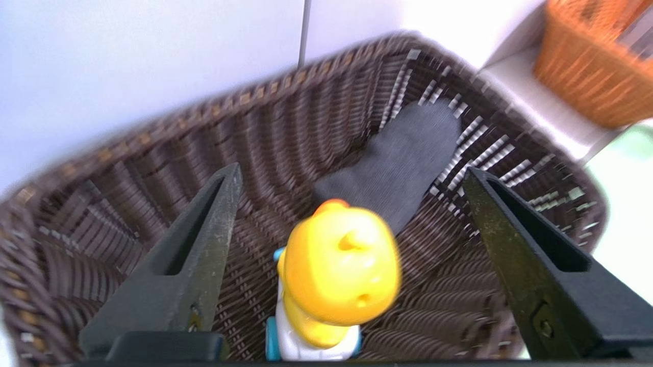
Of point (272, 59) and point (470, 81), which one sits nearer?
point (272, 59)

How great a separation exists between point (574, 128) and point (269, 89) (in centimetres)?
39.9

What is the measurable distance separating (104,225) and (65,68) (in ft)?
0.273

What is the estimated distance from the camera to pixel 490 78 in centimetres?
43.6

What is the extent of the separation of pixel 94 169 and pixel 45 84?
0.137 ft

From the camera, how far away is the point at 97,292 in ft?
0.524

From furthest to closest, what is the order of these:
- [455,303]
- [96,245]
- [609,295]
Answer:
[455,303] → [96,245] → [609,295]

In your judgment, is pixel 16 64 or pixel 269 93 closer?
pixel 16 64

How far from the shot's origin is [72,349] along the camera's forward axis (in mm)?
122

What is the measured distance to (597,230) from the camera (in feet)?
0.640

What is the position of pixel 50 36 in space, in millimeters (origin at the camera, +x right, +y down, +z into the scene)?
(-107, -58, 126)

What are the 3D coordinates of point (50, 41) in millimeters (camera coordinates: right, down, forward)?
(-108, -56, 127)

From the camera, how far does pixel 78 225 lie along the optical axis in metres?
0.164

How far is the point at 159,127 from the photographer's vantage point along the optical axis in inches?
6.85

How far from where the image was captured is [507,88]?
0.431m

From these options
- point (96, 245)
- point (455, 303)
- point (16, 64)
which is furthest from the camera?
point (455, 303)

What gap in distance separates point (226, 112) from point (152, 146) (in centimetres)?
4.4

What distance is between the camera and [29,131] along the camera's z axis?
0.147 meters

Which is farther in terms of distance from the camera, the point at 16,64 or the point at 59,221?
the point at 59,221

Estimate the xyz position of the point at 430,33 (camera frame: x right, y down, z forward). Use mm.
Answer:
(95, -138, 297)

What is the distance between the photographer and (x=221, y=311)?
219mm

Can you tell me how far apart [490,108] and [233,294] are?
0.747 feet
